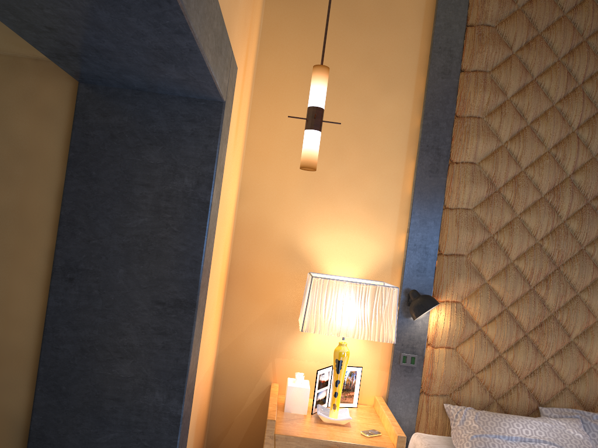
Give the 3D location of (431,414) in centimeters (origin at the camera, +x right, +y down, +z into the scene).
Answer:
(82, 111, 320)

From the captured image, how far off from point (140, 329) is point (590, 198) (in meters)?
2.83

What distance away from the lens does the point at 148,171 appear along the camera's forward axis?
2053 mm

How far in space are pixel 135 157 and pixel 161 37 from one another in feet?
2.30

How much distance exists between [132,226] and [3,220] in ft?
1.74

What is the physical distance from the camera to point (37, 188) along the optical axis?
2.08m

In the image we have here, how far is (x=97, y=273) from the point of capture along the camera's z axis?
204 centimetres

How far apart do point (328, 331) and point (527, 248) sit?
4.79ft

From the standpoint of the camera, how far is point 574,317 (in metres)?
3.23

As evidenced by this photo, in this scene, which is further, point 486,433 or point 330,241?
point 330,241

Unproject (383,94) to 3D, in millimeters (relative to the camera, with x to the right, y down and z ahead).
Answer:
(547, -907, 3334)

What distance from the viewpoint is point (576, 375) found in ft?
10.6

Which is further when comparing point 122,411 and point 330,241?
point 330,241

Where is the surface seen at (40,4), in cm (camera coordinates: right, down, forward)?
(-67, -59, 133)

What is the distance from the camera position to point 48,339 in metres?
2.03

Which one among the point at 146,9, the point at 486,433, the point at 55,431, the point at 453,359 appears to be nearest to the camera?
the point at 146,9

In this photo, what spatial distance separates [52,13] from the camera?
138cm

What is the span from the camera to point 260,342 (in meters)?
3.29

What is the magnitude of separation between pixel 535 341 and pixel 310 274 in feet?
4.99

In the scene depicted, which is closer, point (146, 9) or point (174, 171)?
point (146, 9)

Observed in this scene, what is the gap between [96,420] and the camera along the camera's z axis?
2.03 m

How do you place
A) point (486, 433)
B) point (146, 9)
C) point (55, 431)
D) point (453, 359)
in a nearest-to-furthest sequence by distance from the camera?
point (146, 9) < point (55, 431) < point (486, 433) < point (453, 359)

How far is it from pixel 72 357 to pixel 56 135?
0.89 m
